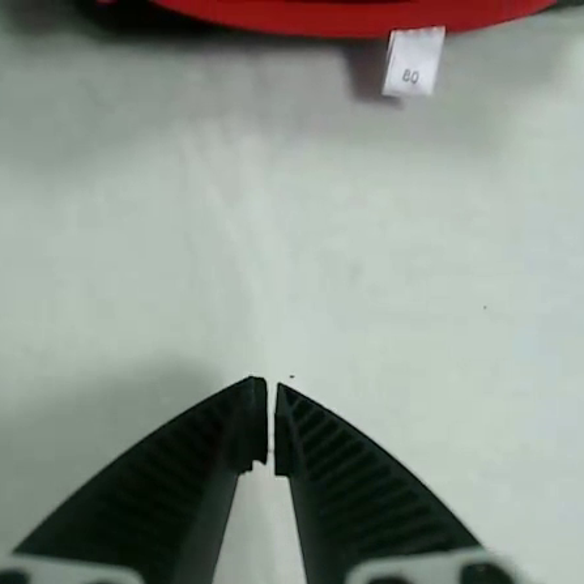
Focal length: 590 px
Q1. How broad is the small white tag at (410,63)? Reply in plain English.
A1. For the small white tag at (410,63), the width is 0.015 metres.

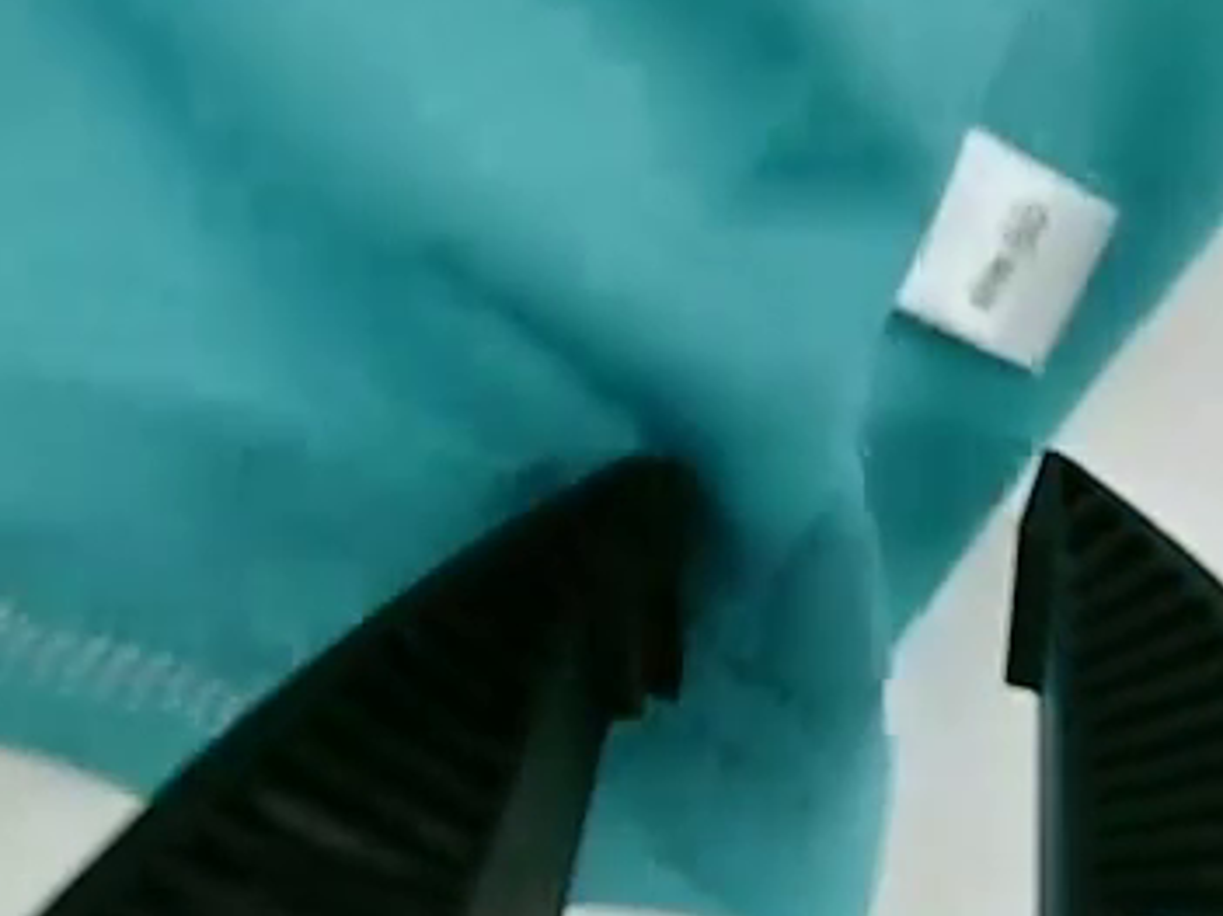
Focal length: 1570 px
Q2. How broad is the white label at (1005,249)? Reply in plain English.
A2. For the white label at (1005,249), the width is 0.014 metres.

